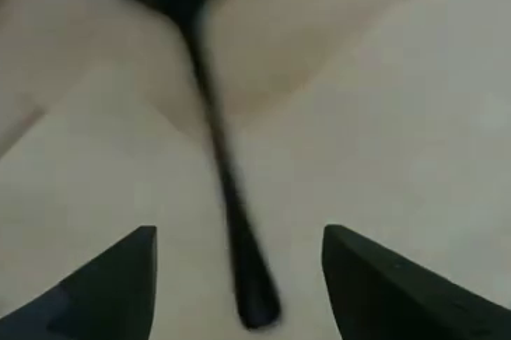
How far is the spoon at pixel (205, 80) laterally from where the fingertips are?
left 1.0 cm
How far ahead along the tool axis is the spoon at pixel (205, 80) from the TCP?
[A] 1.9 cm
[B] 3.7 cm
[C] 7.2 cm
[D] 14.0 cm
[B]
